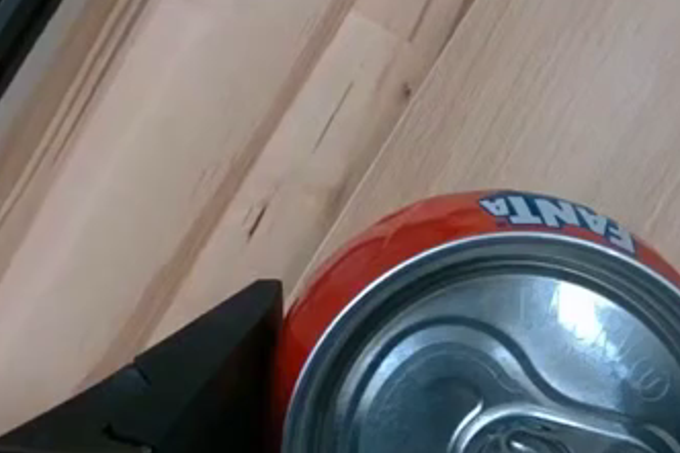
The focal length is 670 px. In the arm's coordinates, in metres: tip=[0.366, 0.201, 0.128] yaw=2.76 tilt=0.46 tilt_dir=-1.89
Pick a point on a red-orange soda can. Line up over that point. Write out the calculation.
Red-orange soda can: pixel (515, 396)
Spot straight below the gripper: (446, 311)
Error right in the picture ≈ 0.006 m
Error up in the picture ≈ -0.006 m
Picture right, in the arm's axes = (cos(yaw), sin(yaw)) = (cos(2.76), sin(2.76)) = (-0.928, 0.372)
Picture up, in the arm's axes = (-sin(yaw), cos(yaw)) = (-0.372, -0.928)
Move = error right × picture right + error up × picture up = 0.006 × (-0.928, 0.372) + (-0.006) × (-0.372, -0.928) = (-0.003, 0.008) m
Goal = tip + move = (0.366, 0.201) + (-0.003, 0.008) = (0.363, 0.209) m
Length of the move = √((-0.003)² + 0.008²) = 0.009 m
Lined up before moving (within 0.02 m)? 0.009 < 0.02, so yes
